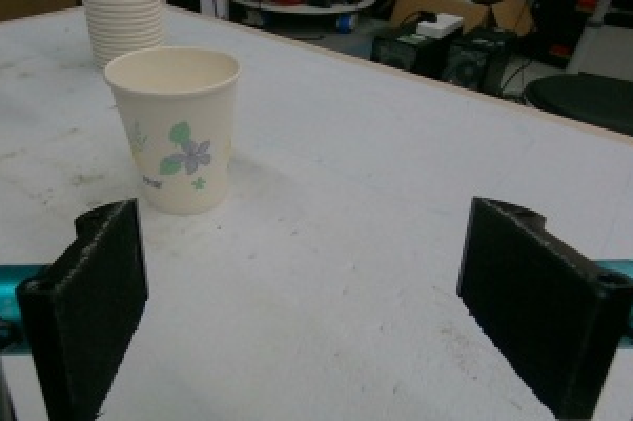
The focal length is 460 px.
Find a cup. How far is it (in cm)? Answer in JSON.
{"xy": [175, 146], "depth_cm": 24.5}
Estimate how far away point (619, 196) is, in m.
0.307
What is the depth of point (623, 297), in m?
0.073
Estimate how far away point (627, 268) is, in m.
0.084
